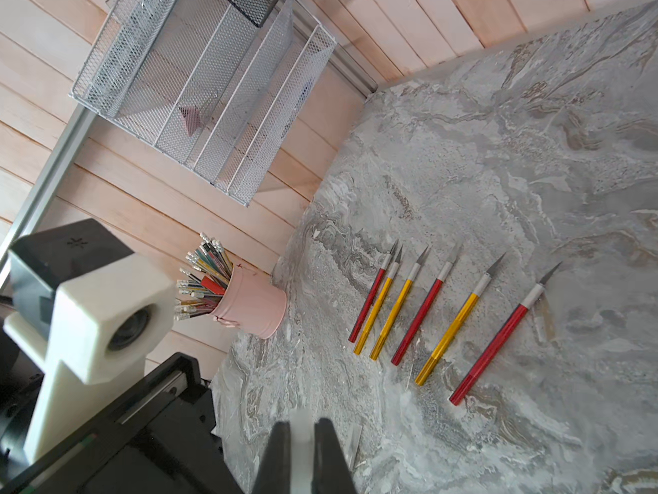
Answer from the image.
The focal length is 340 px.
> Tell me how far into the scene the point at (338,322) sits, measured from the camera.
47.0 cm.
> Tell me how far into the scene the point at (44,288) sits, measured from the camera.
9.4 cm.
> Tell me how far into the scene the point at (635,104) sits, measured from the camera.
29.1 cm.
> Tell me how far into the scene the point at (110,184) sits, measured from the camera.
60.3 cm.
